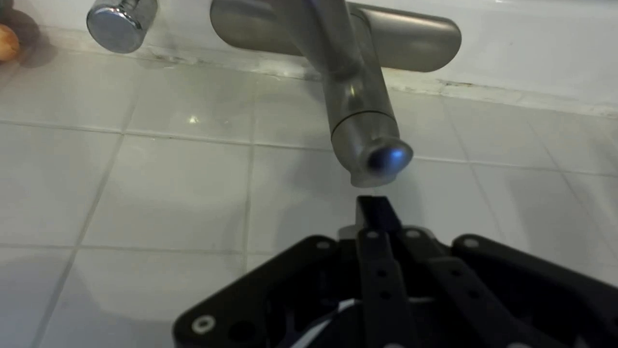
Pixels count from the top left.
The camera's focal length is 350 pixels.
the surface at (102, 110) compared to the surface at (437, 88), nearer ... The surface at (102, 110)
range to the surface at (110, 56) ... 363 millimetres
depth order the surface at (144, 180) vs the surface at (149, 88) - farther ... The surface at (149, 88)
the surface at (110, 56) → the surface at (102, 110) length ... 82 millimetres
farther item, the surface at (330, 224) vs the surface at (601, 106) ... The surface at (601, 106)
